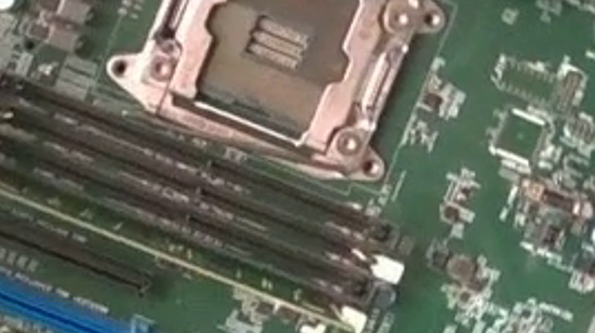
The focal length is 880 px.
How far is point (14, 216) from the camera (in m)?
0.310
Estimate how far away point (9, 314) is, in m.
0.312
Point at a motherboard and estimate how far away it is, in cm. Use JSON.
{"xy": [198, 67], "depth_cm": 30.2}
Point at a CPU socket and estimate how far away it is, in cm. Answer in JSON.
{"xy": [271, 52], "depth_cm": 30.7}
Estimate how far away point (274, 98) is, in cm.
30.6
